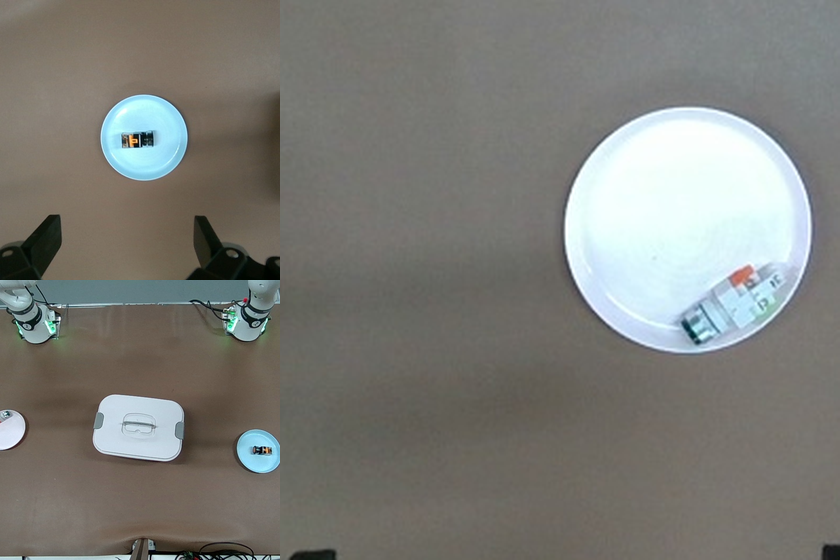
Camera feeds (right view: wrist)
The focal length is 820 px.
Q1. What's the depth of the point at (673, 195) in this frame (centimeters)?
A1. 61.2 cm

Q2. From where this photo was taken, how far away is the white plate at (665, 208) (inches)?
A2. 24.2 in

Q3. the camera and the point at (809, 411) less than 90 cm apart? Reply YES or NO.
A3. YES

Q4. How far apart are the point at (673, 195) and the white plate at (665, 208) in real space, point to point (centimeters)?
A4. 1.1 cm

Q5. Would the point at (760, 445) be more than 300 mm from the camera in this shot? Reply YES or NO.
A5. YES

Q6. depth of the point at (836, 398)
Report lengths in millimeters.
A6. 630 mm

